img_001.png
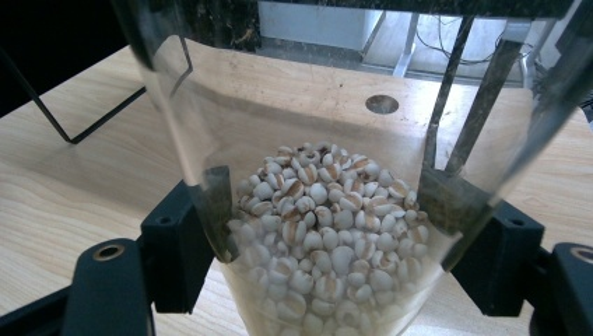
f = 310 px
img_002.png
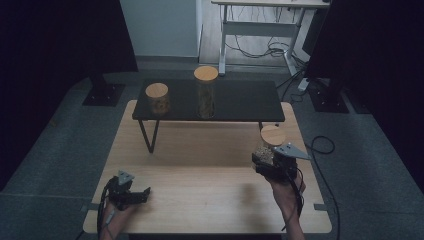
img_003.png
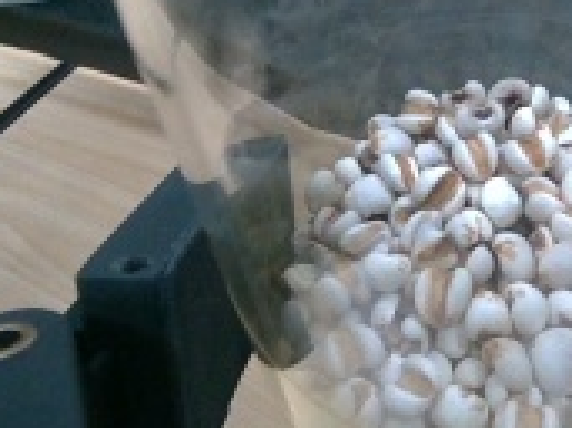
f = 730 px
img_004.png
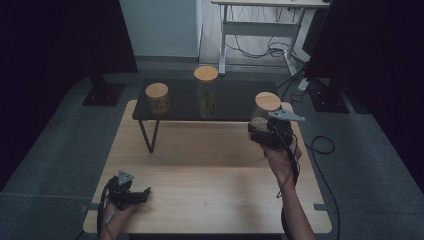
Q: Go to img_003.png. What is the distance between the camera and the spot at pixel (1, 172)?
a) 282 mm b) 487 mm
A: b
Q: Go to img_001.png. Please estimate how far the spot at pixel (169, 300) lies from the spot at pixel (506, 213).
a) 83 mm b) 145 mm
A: a
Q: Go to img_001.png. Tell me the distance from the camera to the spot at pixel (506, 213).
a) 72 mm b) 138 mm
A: a
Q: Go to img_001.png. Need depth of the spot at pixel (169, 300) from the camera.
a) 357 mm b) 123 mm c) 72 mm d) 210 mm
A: c
